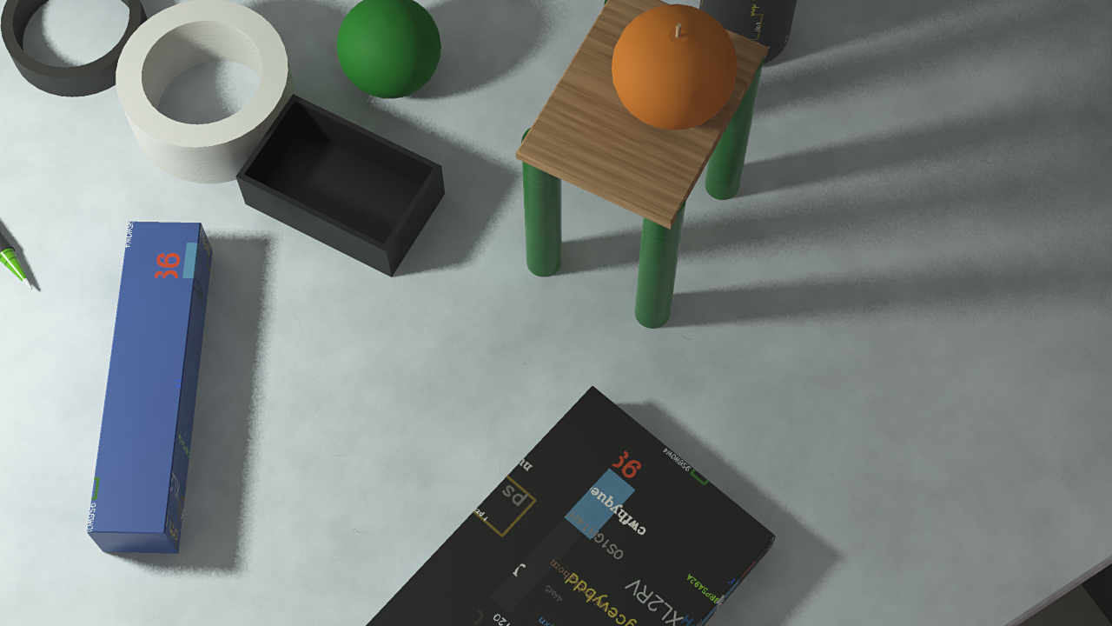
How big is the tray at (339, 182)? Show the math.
True size ≈ 11.5 cm
Endpoints: (259, 142), (424, 225)
Size in the image = sqrt((424 - 259)^2 + (225 - 142)^2) = 185 px
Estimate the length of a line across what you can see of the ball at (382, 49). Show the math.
True size ≈ 6.5 cm
Endpoints: (337, 49), (440, 49)
Size in the image = 440 - 337 = 103 px
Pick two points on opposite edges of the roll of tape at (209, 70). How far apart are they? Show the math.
True size ≈ 11.5 cm
Endpoints: (147, 157), (253, 11)
Size in the image = sqrt((253 - 147)^2 + (157 - 11)^2) = 180 px
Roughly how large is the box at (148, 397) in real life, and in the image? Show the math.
True size ≈ 20.1 cm
Endpoints: (131, 552), (169, 222)
Size in the image = sqrt((169 - 131)^2 + (552 - 222)^2) = 332 px
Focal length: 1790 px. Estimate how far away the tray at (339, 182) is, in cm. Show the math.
Distance from the camera = focal length * true size / size in the image = 1790 * 11.5 / 185 = 111.3 cm
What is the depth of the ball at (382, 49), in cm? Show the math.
Distance from the camera = focal length * true size / size in the image = 1790 * 6.5 / 103 = 113.0 cm
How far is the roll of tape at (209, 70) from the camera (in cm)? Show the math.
Distance from the camera = focal length * true size / size in the image = 1790 * 11.5 / 180 = 114.4 cm
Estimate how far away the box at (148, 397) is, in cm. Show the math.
Distance from the camera = focal length * true size / size in the image = 1790 * 20.1 / 332 = 108.4 cm
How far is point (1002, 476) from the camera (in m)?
1.07
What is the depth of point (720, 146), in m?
1.08
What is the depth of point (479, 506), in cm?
103.6
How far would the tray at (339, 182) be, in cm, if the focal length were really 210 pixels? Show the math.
Distance from the camera = focal length * true size / size in the image = 210 * 11.5 / 185 = 13.1 cm
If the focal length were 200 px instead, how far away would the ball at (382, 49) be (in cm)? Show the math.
Distance from the camera = focal length * true size / size in the image = 200 * 6.5 / 103 = 12.6 cm
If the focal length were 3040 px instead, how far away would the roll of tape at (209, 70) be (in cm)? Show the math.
Distance from the camera = focal length * true size / size in the image = 3040 * 11.5 / 180 = 194.2 cm
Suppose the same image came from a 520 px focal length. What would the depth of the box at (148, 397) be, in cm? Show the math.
Distance from the camera = focal length * true size / size in the image = 520 * 20.1 / 332 = 31.5 cm
